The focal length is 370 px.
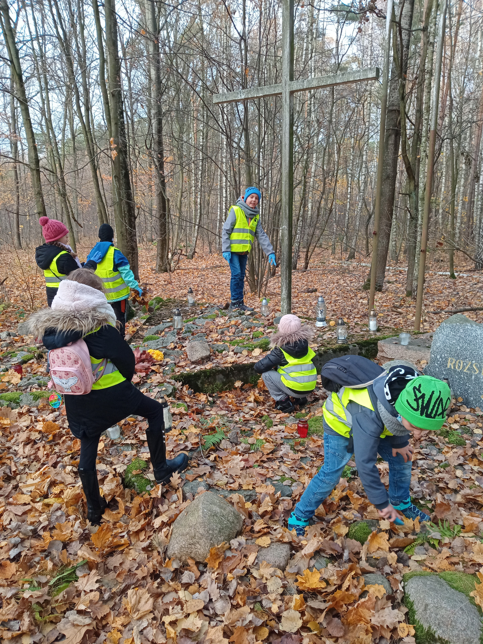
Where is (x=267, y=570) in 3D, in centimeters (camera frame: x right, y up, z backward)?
(18, -170, -255)

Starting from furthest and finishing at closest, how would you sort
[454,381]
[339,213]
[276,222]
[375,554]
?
[339,213] > [276,222] > [454,381] > [375,554]

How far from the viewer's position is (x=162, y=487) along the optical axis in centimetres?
341

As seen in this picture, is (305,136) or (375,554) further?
(305,136)

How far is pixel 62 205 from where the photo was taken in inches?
570

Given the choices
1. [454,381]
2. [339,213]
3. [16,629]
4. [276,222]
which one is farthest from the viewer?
[339,213]

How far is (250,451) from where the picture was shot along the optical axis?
412 centimetres

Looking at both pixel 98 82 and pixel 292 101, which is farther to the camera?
pixel 98 82

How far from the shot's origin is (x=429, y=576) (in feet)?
7.72

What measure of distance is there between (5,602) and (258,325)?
17.1 ft

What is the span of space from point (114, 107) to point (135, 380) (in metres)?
6.96

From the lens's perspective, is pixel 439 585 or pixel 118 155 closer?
pixel 439 585

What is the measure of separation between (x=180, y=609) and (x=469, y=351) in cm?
431

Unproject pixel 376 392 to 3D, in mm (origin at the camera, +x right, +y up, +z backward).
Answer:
(865, -453, -2395)

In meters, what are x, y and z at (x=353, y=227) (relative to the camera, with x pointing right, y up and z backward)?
(6.70, 5.65, -22.50)

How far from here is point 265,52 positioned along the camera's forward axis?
32.5 ft

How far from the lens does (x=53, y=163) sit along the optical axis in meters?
15.4

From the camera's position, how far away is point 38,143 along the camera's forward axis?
18.4 m

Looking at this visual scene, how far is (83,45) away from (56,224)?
1196 centimetres

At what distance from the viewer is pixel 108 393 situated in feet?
9.30

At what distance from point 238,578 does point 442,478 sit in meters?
2.14

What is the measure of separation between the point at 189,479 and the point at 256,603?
1.34 m

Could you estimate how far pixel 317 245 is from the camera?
23062 millimetres
